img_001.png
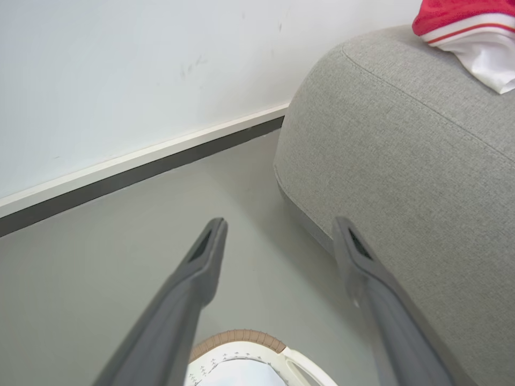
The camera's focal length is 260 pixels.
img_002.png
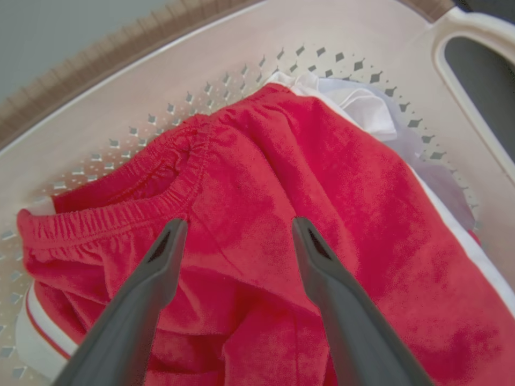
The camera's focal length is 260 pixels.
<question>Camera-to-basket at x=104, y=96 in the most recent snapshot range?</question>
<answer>13.8 cm</answer>
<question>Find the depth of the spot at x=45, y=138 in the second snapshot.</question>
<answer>12.9 cm</answer>
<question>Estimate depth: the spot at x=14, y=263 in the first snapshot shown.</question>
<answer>41.2 cm</answer>
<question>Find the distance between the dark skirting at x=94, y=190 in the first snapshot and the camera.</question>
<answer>49.8 cm</answer>
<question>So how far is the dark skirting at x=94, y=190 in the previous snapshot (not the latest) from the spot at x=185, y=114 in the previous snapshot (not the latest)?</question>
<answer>22.1 cm</answer>
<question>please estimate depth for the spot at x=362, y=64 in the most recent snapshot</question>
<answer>17.3 cm</answer>
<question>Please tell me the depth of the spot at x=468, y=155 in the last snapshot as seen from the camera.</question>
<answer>15.8 cm</answer>
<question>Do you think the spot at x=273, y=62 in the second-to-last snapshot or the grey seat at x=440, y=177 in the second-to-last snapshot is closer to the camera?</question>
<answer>the grey seat at x=440, y=177 in the second-to-last snapshot</answer>
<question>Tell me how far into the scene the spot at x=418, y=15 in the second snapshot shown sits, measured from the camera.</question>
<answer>13.9 cm</answer>
